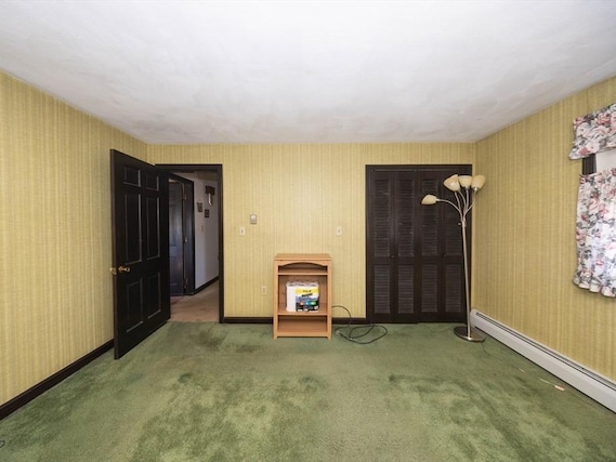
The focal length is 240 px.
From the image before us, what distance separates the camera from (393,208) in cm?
323

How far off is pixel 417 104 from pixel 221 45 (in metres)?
1.67

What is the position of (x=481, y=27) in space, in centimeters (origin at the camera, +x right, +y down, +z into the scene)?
(94, -110, 133)

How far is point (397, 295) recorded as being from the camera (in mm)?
3249

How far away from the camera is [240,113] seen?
2.29 metres

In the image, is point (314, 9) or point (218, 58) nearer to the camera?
point (314, 9)

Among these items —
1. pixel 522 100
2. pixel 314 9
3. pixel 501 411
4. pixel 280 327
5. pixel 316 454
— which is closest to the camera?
pixel 314 9

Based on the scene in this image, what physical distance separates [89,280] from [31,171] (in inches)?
42.2

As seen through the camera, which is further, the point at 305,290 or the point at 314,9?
the point at 305,290

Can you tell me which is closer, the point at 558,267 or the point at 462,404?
the point at 462,404

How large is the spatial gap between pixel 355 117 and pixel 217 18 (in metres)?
1.52

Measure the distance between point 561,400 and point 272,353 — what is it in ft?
7.87

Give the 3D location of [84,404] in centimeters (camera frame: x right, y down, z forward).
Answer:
(-168, 131, 177)

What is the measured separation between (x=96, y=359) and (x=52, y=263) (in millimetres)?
1065

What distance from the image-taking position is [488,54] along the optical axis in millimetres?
1543

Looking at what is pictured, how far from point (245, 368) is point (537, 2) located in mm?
3134

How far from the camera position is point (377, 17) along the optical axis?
1247 millimetres

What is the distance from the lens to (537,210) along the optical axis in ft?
7.85

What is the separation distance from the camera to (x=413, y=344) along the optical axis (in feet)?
8.91

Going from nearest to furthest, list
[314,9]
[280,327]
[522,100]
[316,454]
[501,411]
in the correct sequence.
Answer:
[314,9], [316,454], [501,411], [522,100], [280,327]

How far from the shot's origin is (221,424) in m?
1.61

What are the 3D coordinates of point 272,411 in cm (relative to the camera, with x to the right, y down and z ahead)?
(-26, 131, 173)

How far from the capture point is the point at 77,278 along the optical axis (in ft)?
7.18
